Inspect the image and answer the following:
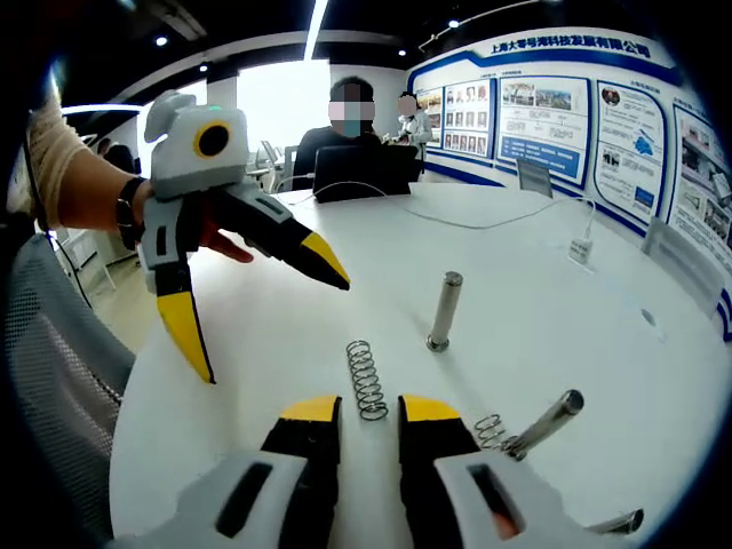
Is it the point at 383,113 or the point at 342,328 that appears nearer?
the point at 342,328

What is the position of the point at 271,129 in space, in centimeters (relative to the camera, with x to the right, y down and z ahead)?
(-169.4, -263.4, 328.1)

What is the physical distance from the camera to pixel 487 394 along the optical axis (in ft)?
0.422

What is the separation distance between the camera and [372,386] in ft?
0.449

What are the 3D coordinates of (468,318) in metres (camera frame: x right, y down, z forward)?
(0.082, 0.030, 0.190)

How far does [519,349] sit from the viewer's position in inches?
6.17

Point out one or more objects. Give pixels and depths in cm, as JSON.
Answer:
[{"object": "bare pin", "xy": [443, 307], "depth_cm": 14.4}]

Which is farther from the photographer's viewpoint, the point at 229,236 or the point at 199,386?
the point at 229,236

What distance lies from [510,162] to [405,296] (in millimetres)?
2683

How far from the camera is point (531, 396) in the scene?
0.399ft

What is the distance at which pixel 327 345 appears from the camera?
16.6 cm

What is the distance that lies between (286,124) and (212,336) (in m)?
4.379

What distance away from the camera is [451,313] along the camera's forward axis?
0.474 feet

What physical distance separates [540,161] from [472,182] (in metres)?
1.115

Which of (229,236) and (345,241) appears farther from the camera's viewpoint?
(229,236)

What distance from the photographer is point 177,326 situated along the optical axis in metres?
0.087

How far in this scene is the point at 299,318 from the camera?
19.0cm

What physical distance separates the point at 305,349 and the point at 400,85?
5007mm
